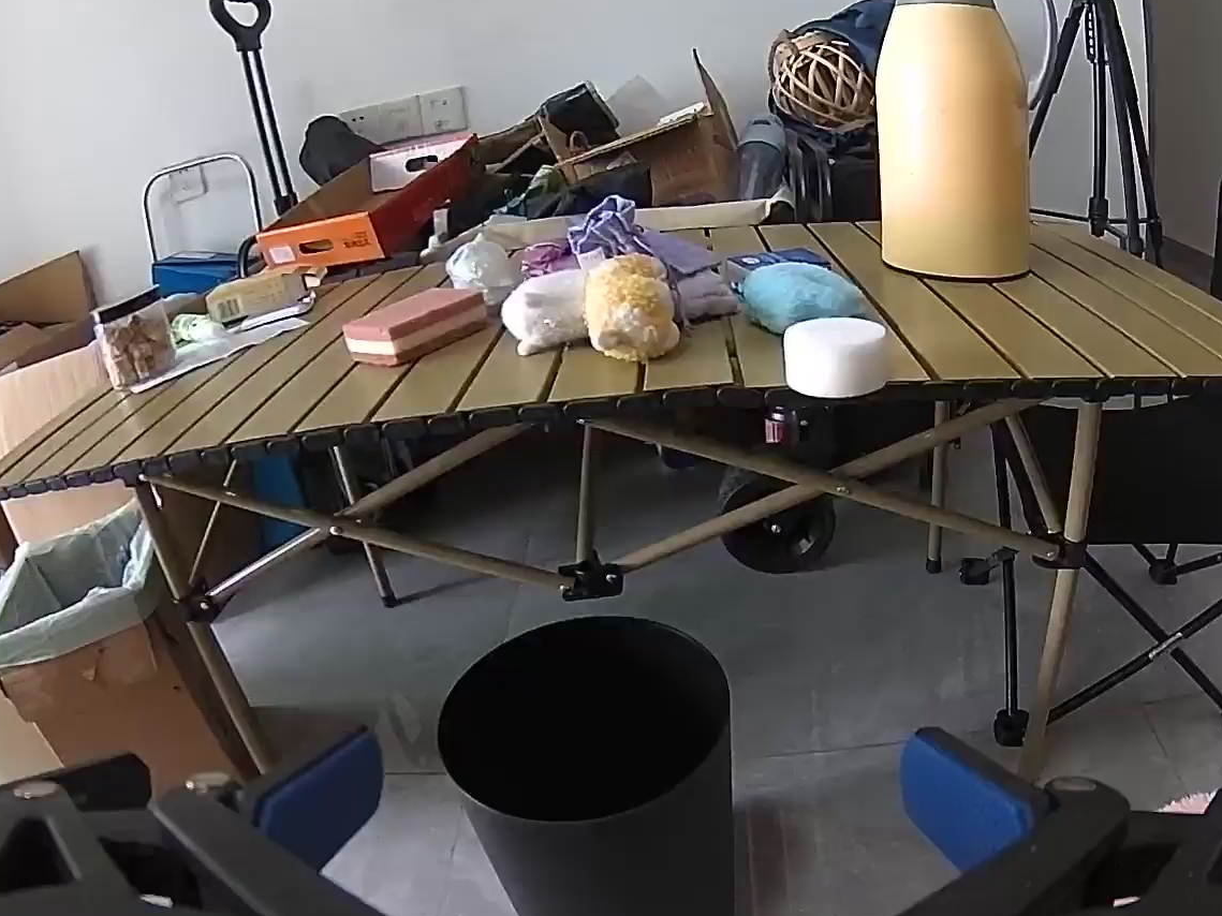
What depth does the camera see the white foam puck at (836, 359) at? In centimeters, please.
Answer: About 43.1 centimeters.
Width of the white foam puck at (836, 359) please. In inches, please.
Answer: About 2.4 inches.
